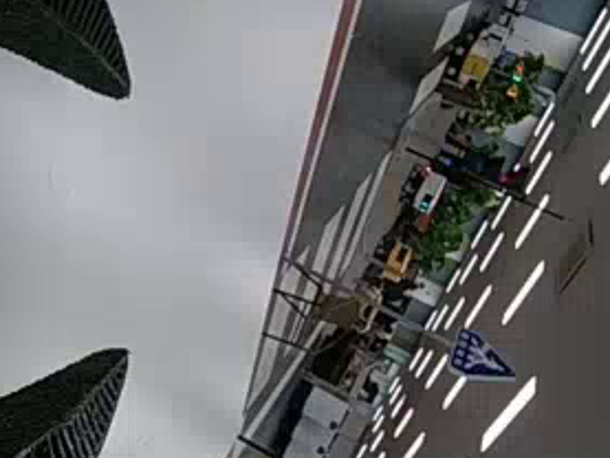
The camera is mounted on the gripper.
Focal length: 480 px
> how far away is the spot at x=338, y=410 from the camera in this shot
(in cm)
858.1 cm
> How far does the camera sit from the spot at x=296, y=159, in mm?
590 mm
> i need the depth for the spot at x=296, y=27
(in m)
0.426 m
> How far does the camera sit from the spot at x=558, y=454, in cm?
396.1 cm
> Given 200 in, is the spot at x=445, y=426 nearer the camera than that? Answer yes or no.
no
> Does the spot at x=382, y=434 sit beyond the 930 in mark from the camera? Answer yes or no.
no
